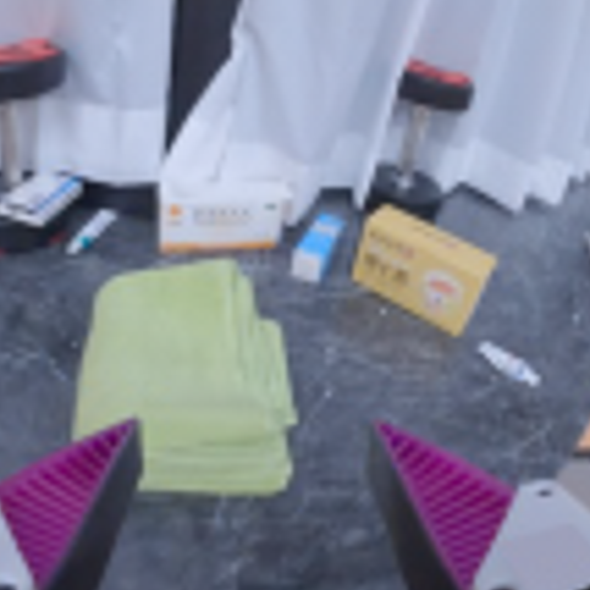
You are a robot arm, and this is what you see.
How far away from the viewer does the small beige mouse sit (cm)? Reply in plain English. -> No small beige mouse in view, so I can't say.
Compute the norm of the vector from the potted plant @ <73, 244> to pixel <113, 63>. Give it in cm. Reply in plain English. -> This image doesn't seem to have a potted plant in it.
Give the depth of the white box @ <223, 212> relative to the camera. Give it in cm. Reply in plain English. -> It's 63.4 centimeters away.
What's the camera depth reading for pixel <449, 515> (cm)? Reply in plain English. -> Maybe 10.3 centimeters.
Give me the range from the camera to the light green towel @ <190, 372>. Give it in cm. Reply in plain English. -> It's roughly 40.7 centimeters from the lens.
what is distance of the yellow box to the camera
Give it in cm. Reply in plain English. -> About 58.8 centimeters from the camera.
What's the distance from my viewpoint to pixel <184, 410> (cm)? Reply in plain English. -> About 37.3 centimeters from the camera.
